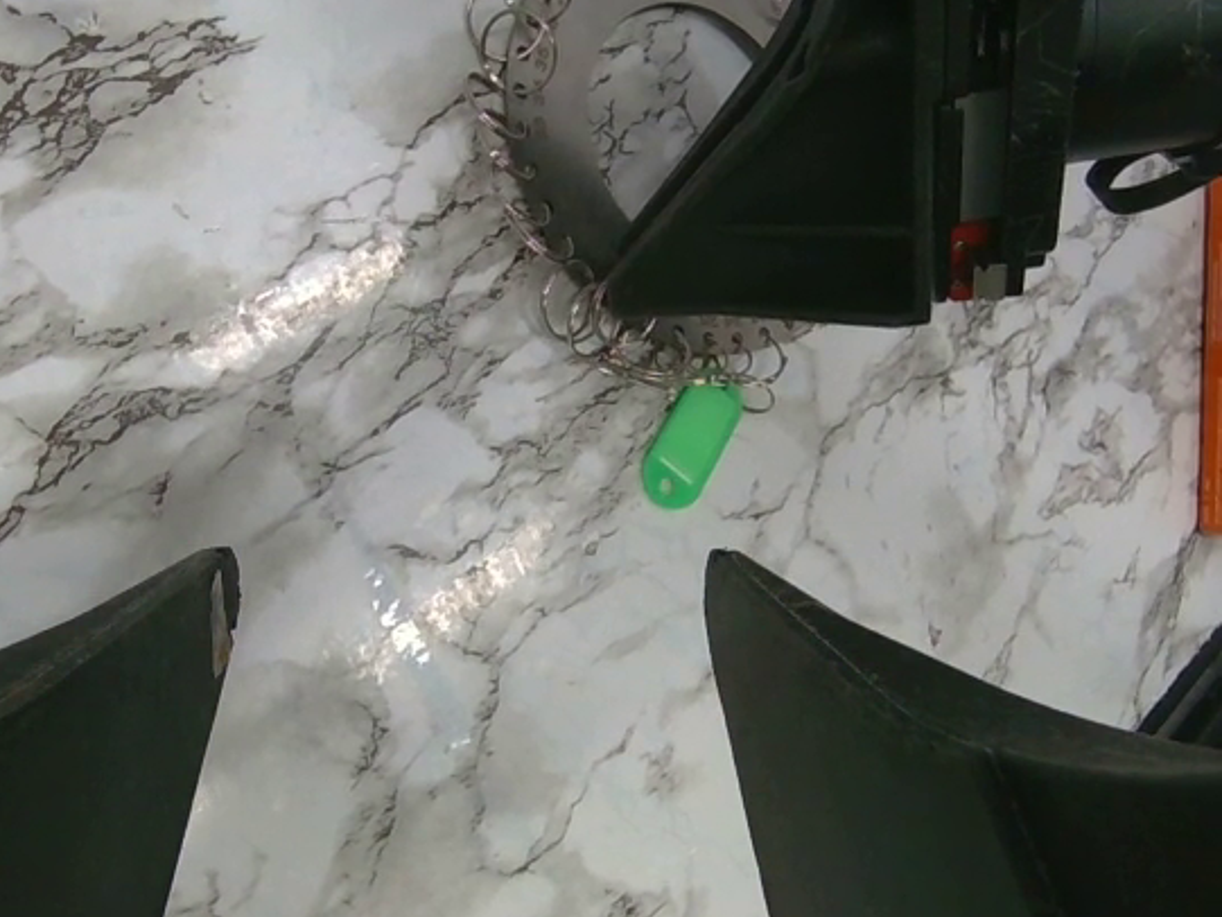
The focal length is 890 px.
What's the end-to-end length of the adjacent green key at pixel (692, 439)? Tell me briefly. At full length, the adjacent green key at pixel (692, 439) measures close to 43 mm.
